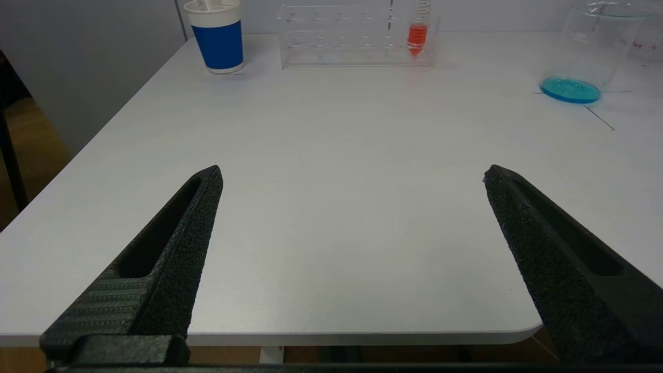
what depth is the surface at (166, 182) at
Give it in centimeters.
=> That's 32.4 centimeters.
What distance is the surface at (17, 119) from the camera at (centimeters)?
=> It's roughly 200.9 centimeters from the lens.
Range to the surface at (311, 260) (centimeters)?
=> Close to 25.2 centimeters.
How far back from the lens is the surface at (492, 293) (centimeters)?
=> Approximately 22.9 centimeters.
